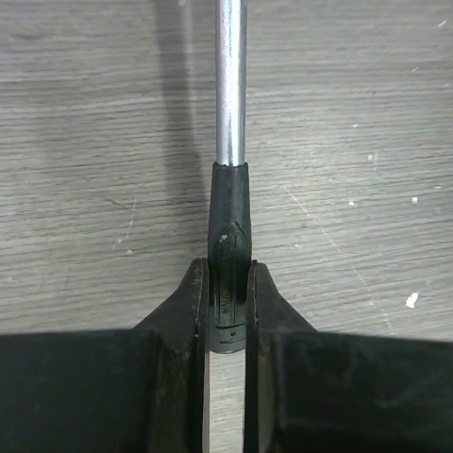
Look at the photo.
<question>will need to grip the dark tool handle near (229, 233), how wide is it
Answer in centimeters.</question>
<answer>Best guess: 1.6 cm.</answer>
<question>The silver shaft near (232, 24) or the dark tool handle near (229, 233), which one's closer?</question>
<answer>The silver shaft is nearer the lens.</answer>
